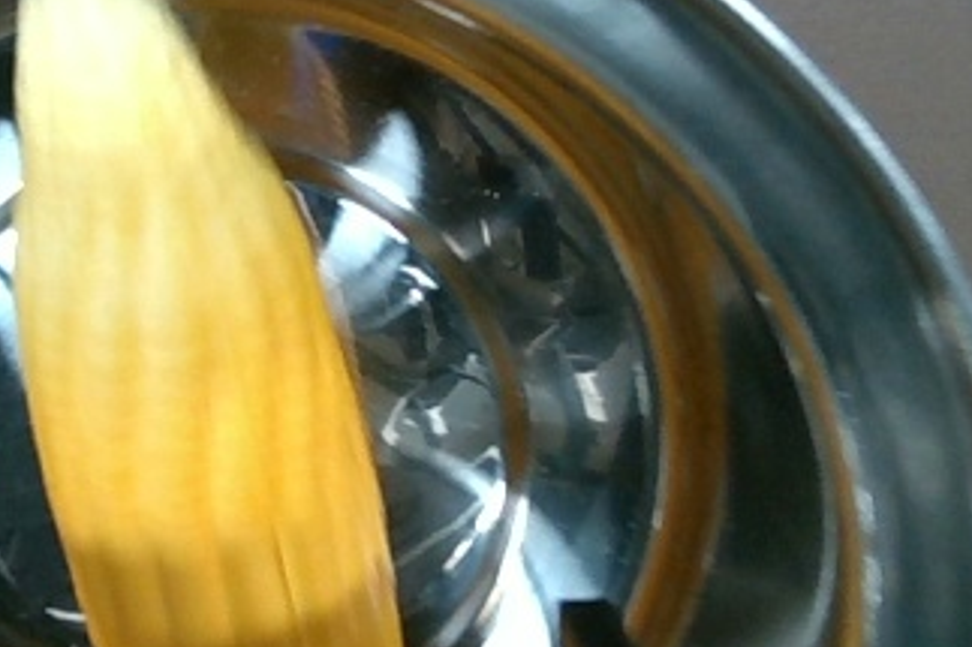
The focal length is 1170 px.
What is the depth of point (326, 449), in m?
0.17
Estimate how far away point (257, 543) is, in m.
0.17
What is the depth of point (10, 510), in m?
0.21
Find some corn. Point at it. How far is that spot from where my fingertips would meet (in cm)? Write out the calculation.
Where the fingertips would meet: pixel (261, 633), depth ≈ 16.4 cm
Corn: pixel (188, 368), depth ≈ 16.0 cm
Forward = object depth − fingertip depth = 16.0 − 16.4 = -0.4 cm
Right of the fingertips ≈ -1.0 cm
Down from the fingertips ≈ -3.8 cm
Straight-line distance = √(forward² + right² + down²) = √((-0.4)² + (-1.0)² + (-3.8)²) = 3.9 cm
